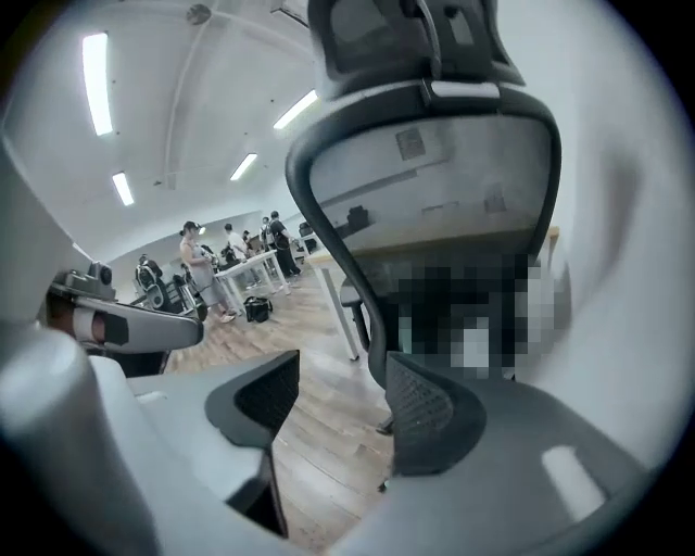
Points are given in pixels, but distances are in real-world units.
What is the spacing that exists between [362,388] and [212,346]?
1957 mm

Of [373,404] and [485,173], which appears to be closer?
[485,173]

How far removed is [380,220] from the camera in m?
0.253

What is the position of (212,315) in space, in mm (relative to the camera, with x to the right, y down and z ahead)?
(-2608, 861, 2701)

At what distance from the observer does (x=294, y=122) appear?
9.093 feet

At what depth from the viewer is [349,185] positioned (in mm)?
228

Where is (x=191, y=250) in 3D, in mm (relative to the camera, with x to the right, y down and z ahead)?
(-2148, -307, 1824)

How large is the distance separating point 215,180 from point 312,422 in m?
5.931

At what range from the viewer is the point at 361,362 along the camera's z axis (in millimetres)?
1024

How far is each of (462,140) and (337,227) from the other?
0.752 ft

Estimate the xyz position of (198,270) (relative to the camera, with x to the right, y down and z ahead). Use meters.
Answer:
(-2.078, -0.016, 1.899)

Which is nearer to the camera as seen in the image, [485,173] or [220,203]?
[485,173]

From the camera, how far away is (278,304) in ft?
7.807

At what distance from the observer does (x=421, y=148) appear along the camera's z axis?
0.590 feet

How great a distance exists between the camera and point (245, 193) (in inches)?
181.59

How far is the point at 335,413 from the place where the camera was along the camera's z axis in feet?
2.421

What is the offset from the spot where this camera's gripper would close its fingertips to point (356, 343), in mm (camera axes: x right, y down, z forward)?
(104, 497, 1094)

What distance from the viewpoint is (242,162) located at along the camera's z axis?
114.08 inches

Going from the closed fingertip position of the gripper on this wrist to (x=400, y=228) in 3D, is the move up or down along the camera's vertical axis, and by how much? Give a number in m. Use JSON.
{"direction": "up", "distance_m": 0.124}

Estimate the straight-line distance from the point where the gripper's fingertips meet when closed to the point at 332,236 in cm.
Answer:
20.4

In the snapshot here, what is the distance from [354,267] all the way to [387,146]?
0.205m

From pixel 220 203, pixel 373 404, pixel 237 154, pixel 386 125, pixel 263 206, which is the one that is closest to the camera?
pixel 386 125

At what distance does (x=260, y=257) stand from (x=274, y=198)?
3.391 meters

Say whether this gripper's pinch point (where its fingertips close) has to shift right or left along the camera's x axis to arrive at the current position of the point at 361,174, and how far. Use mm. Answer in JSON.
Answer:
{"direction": "right", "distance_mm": 32}

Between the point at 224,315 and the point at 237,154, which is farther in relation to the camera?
the point at 237,154

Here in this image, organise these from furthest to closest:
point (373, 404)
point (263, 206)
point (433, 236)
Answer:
1. point (263, 206)
2. point (373, 404)
3. point (433, 236)

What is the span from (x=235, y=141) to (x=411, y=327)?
15.112 feet
